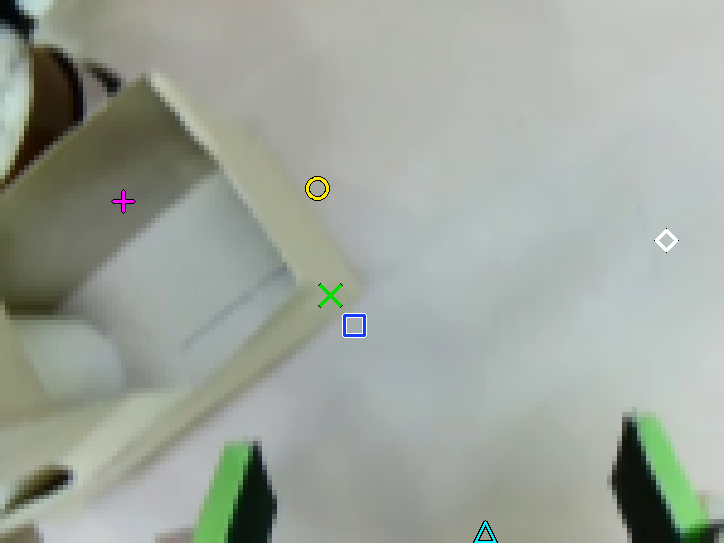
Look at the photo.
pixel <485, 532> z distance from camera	0.226 metres
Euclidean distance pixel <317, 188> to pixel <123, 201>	0.082 metres
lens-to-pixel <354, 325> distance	0.246 metres
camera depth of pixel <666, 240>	0.222 metres
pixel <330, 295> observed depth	0.211 metres
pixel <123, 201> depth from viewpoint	0.235 metres
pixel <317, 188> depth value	0.255 metres
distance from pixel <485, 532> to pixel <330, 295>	0.115 metres
